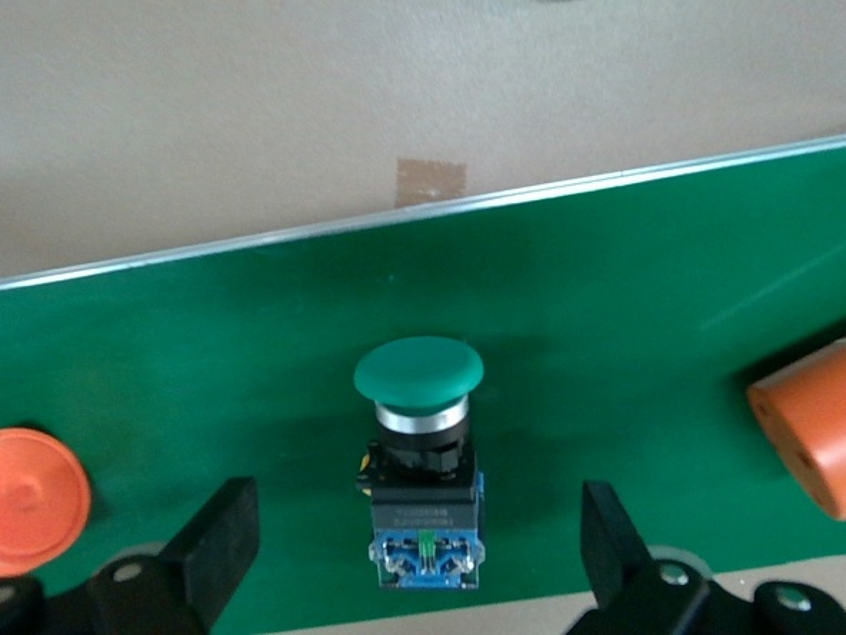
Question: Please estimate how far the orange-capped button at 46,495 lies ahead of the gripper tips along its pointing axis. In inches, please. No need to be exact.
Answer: 1 inch

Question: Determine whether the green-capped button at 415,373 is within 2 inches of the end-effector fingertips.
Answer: Yes

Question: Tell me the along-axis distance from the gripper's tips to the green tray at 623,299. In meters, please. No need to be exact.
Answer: 0.02 meters

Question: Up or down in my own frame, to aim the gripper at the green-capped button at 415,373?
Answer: Up

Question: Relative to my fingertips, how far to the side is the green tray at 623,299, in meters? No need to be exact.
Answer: Right 0.06 meters

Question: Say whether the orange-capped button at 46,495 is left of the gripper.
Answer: Yes

